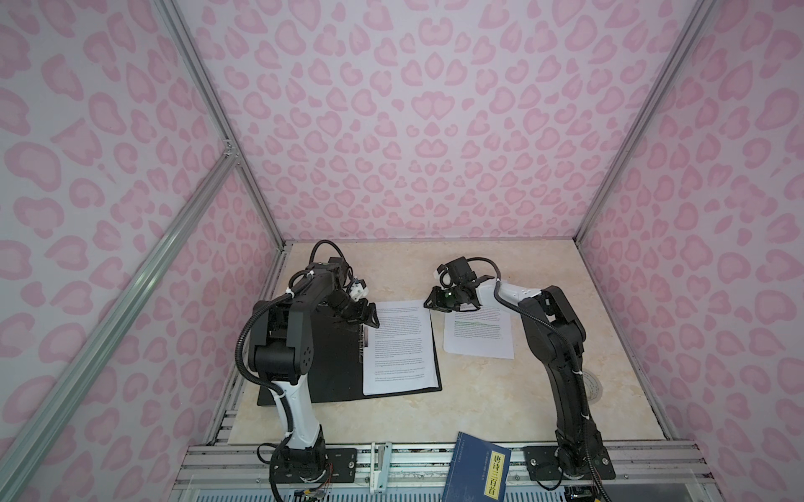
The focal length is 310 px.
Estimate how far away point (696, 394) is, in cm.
78.2
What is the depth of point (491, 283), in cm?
76.5
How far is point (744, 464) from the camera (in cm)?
67.0
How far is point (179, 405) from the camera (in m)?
0.751
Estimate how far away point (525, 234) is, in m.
1.262
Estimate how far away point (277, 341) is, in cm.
53.9
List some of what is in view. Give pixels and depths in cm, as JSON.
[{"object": "aluminium diagonal frame bar", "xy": [95, 348], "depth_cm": 51.9}, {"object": "aluminium base rail", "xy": [659, 471], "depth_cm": 74.3}]
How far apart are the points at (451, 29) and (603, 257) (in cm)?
89.3
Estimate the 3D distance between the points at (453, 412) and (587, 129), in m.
0.905
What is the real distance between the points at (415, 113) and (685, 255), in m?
0.819
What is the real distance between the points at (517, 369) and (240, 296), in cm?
89.1
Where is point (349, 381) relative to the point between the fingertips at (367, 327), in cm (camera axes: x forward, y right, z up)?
-6.1, -3.9, -13.7
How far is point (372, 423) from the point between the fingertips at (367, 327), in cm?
25.8
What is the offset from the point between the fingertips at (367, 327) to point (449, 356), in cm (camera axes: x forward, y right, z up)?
0.2, 24.6, -8.7
